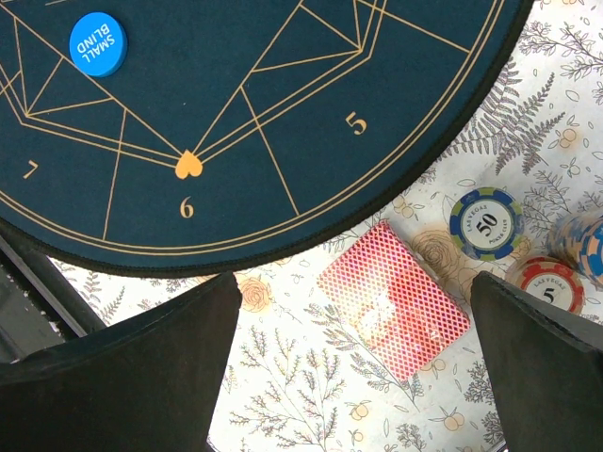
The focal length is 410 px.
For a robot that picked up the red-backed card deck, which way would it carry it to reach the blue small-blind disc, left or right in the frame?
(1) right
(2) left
2
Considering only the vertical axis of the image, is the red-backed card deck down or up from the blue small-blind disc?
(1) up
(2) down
2
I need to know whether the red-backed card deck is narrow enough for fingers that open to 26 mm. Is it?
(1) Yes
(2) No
2
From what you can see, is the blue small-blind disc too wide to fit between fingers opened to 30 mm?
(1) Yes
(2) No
1
